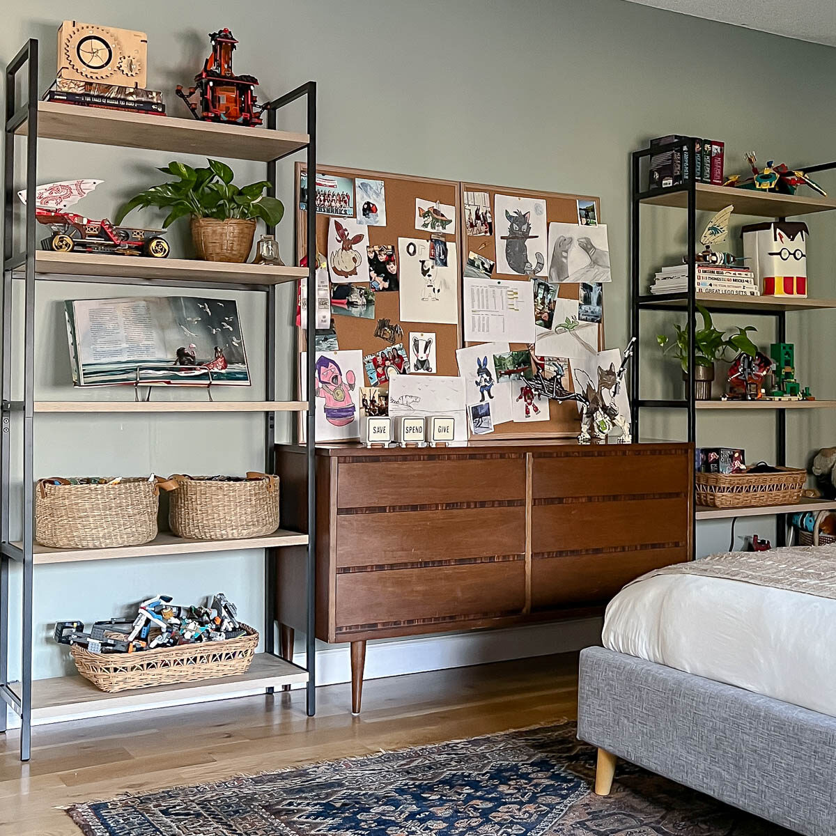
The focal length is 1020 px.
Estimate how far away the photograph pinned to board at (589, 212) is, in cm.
402.7
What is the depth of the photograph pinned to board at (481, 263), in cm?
378.3
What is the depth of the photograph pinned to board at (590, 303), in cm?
402.7
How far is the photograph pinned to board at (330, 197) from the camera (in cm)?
350.8
